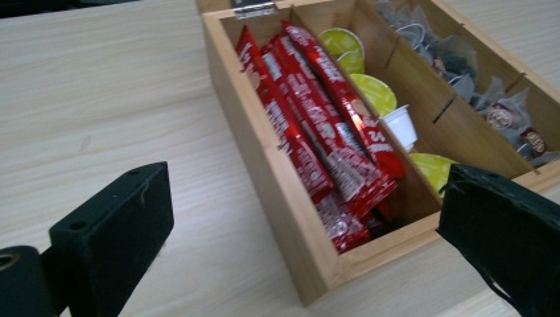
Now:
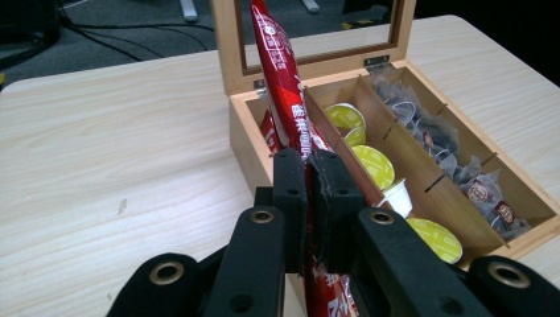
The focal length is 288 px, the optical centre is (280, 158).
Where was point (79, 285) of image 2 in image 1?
[30, 222]
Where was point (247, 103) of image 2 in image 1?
[221, 21]
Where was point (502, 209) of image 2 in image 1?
[530, 136]
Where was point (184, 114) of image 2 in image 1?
[163, 52]
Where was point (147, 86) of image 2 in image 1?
[125, 26]
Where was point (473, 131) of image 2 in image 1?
[495, 51]
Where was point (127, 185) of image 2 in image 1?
[93, 122]
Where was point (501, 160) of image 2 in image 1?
[530, 81]
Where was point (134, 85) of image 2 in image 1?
[111, 24]
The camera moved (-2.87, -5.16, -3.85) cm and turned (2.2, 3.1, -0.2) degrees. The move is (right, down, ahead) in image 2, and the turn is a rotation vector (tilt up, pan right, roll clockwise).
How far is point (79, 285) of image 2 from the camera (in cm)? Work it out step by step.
Same point in image 1: (30, 222)
Lens distortion: small
Without the rotation = (30, 222) rotated by (-2.2, -3.1, 0.2) degrees = (-2, 236)
Disparity in x = -2 - 79 = -81 px
Pixels from centre = -2 - 280 = -282 px
Depth = (focal length * move right - pixels from centre * move ahead) / disparity = (288 * (-2.87) - (-282) * (-3.85)) / (-81) = (-826.56 - 1085.7) / (-81) = -1912.26 / (-81) = 23.6 cm
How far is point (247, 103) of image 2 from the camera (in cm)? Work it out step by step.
Same point in image 1: (221, 21)
Lens distortion: small
Without the rotation = (221, 21) rotated by (-2.2, -3.1, 0.2) degrees = (206, 32)
Disparity in y = 32 - 103 = -71 px
Pixels from centre = 32 - 158 = -126 px
Depth = (focal length * move down - pixels from centre * move ahead) / disparity = (288 * (-5.16) - (-126) * (-3.85)) / (-71) = (-1486.08 - 485.1) / (-71) = -1971.18 / (-71) = 27.8 cm
